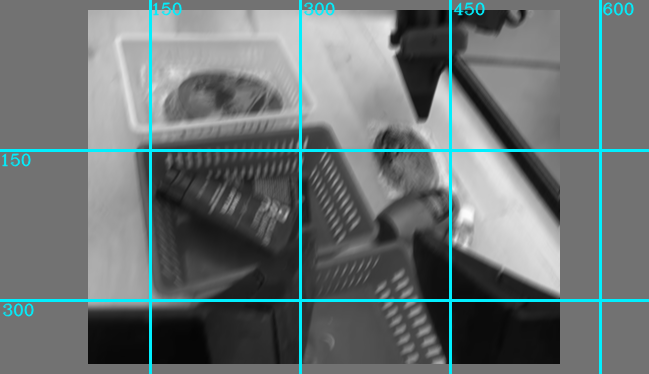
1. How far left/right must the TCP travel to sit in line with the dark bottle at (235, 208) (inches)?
left 3.2 inches
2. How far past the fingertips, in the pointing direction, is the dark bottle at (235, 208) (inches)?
4.4 inches
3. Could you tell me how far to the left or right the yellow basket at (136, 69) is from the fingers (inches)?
left 7.5 inches
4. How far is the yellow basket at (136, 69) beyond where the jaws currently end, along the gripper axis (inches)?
8.3 inches
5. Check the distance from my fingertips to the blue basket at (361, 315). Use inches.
6.7 inches
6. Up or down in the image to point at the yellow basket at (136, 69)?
up
